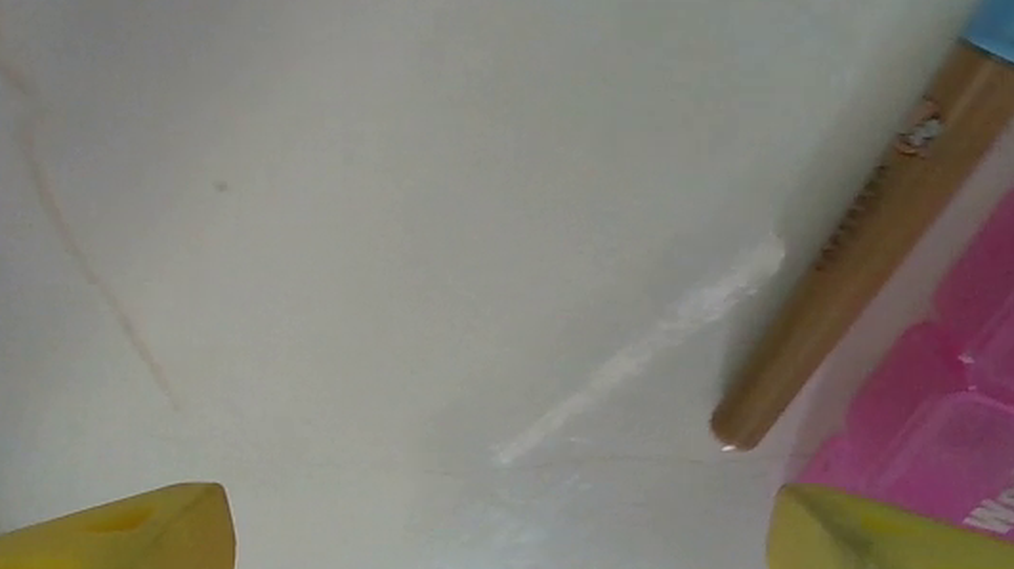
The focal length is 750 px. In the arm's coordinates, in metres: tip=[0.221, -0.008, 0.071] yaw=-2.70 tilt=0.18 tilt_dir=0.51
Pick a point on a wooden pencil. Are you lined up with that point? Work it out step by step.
Wooden pencil: pixel (877, 235)
Where the gripper would land: (553, 298)
Offset right in the image ≈ 0.052 m
Offset up in the image ≈ 0.022 m
Image right, in the arm's axes = (cos(yaw), sin(yaw)) = (cos(-2.70), sin(-2.70)) = (-0.904, -0.427)
Image up, in the arm's axes = (-sin(yaw), cos(yaw)) = (0.427, -0.904)
Move = offset right × image right + offset up × image up = 0.052 × (-0.904, -0.427) + 0.022 × (0.427, -0.904) = (-0.038, -0.042) m
Target = tip + move = (0.221, -0.008) + (-0.038, -0.042) = (0.183, -0.050) m
Length of the move = √((-0.038)² + (-0.042)²) = 0.057 m
Lined up (within 0.02 m)? 0.057 ≥ 0.02, so no
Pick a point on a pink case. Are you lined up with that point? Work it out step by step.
Pink case: pixel (992, 407)
Where the gripper would land: (553, 298)
Offset right in the image ≈ 0.071 m
Offset up in the image ≈ 0.000 m
Image right, in the arm's axes = (cos(yaw), sin(yaw)) = (cos(-2.70), sin(-2.70)) = (-0.904, -0.427)
Image up, in the arm's axes = (-sin(yaw), cos(yaw)) = (0.427, -0.904)
Move = offset right × image right + offset up × image up = 0.071 × (-0.904, -0.427) + 0.000 × (0.427, -0.904) = (-0.064, -0.030) m
Target = tip + move = (0.221, -0.008) + (-0.064, -0.030) = (0.157, -0.038) m
Length of the move = √((-0.064)² + (-0.030)²) = 0.071 m
Lined up (within 0.02 m)? 0.071 ≥ 0.02, so no
